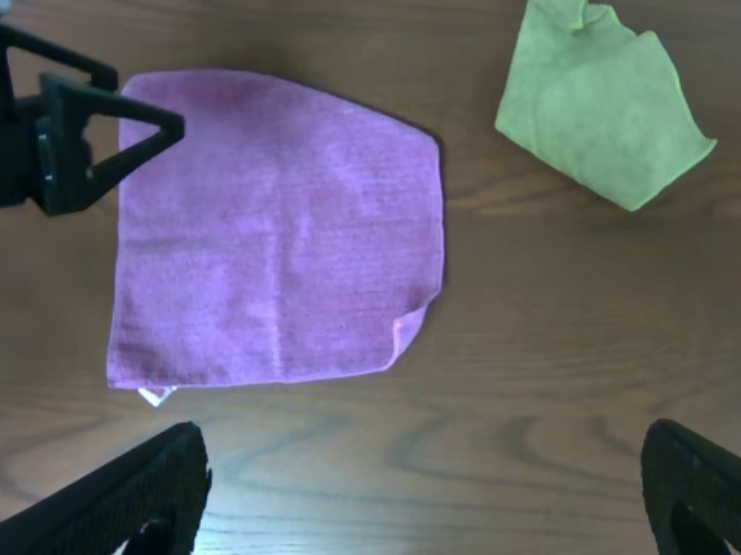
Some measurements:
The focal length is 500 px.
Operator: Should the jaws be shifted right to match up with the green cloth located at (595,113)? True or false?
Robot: true
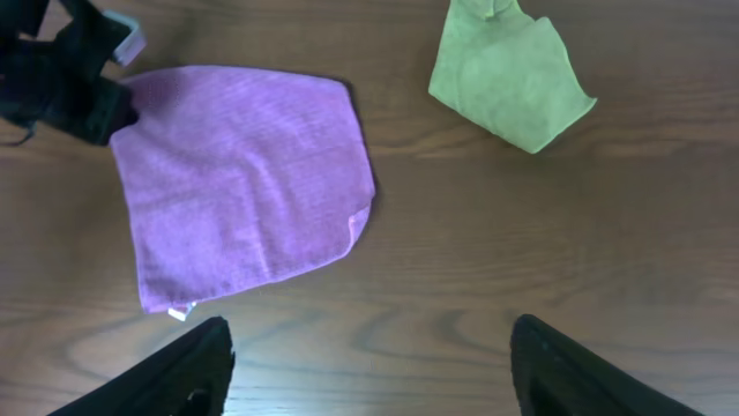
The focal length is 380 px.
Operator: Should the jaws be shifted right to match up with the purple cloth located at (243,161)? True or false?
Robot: false
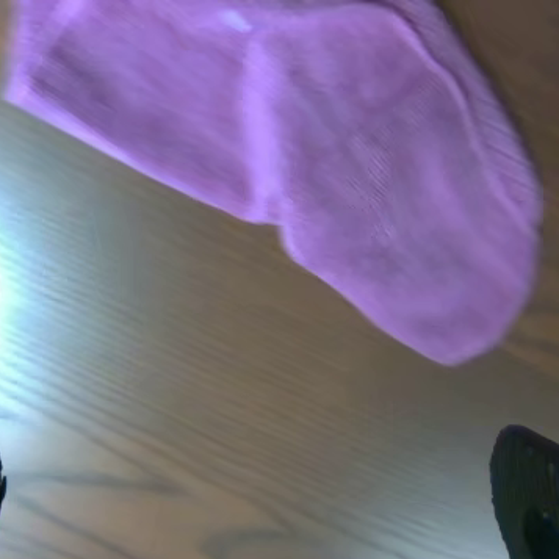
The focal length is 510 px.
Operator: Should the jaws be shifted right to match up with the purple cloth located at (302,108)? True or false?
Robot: true
